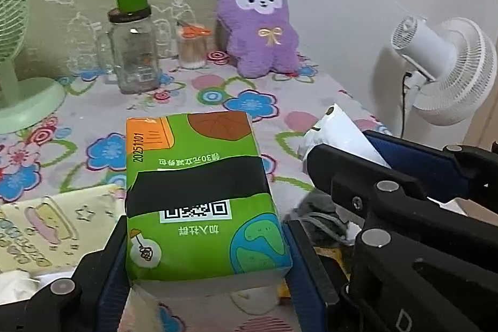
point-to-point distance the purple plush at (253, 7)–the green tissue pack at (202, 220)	522 millimetres
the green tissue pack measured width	49 millimetres
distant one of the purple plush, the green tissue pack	the purple plush
